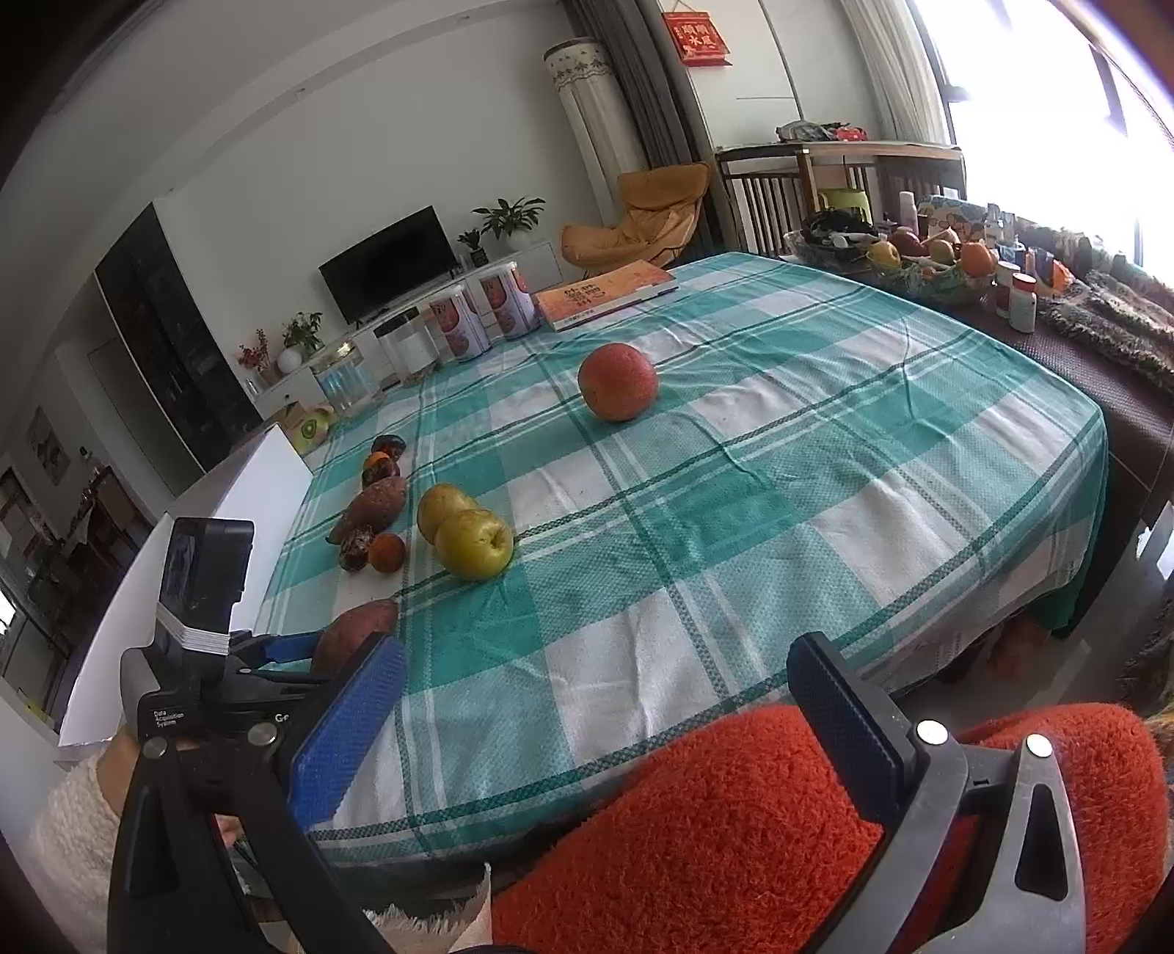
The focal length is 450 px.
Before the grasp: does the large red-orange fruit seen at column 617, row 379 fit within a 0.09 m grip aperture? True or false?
True.
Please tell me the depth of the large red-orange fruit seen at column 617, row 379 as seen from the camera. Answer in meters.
0.363 m.
